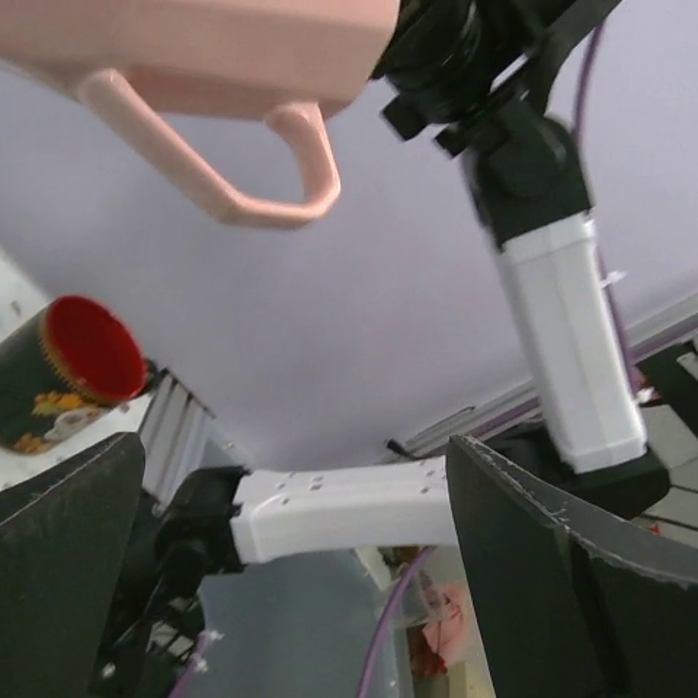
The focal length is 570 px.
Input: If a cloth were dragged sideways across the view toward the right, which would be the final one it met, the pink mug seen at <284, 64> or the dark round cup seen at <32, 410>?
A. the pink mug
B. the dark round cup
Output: A. the pink mug
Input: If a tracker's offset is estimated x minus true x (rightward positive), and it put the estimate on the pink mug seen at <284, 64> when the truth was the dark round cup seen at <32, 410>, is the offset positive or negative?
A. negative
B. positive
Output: B. positive
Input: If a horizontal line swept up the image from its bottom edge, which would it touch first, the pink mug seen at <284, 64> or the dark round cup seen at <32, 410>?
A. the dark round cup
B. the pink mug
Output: A. the dark round cup
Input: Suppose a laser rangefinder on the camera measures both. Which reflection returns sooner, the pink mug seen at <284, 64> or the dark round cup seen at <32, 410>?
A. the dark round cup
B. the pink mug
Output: B. the pink mug
